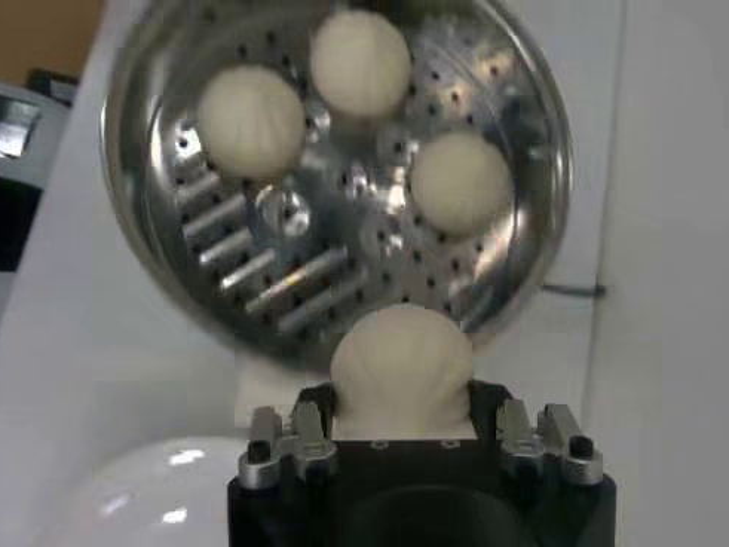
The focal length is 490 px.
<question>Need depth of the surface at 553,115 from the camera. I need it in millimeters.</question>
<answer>332 mm.</answer>
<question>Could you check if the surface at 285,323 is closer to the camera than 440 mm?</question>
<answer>Yep.</answer>
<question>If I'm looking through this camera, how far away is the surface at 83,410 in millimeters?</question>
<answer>452 mm.</answer>
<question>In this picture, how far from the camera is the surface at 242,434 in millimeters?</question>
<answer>466 mm.</answer>
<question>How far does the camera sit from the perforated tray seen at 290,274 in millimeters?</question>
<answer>360 mm.</answer>
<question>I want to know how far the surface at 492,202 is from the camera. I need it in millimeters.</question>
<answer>352 mm.</answer>
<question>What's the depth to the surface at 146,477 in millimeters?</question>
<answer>437 mm.</answer>
